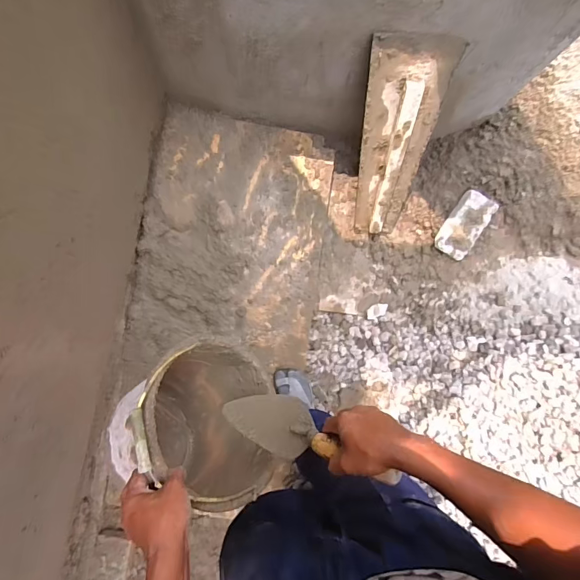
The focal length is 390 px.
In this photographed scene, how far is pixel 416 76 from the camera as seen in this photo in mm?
863

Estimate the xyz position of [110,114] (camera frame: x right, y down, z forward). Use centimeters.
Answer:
(-37.3, -36.5, 81.6)

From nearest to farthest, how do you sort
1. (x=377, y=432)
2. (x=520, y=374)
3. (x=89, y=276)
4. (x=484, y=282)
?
(x=377, y=432), (x=89, y=276), (x=520, y=374), (x=484, y=282)

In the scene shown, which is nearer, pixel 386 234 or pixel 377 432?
pixel 377 432

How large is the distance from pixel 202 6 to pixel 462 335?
41.35 inches

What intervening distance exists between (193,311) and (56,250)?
1.626 feet

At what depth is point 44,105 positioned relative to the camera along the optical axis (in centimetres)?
62.0

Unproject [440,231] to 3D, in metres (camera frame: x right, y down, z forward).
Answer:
(0.458, -0.177, 1.195)

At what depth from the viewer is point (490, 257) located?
1200mm

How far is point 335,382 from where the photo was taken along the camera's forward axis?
3.887ft

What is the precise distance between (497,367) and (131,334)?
3.335 ft

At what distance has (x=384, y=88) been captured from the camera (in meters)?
0.898

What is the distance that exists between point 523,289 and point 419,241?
12.56 inches

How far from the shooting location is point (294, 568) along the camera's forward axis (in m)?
0.525

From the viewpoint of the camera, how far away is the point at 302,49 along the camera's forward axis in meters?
0.902

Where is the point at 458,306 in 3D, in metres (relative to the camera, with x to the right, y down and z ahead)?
(0.504, 0.049, 1.178)

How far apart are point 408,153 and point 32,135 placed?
0.836 meters

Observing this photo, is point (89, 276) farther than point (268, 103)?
No

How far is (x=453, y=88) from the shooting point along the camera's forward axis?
95.5 cm

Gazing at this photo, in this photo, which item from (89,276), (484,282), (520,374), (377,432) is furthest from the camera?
(484,282)

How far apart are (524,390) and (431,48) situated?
0.839 m

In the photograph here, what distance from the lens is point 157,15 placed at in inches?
33.42

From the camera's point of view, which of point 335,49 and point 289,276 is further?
point 289,276
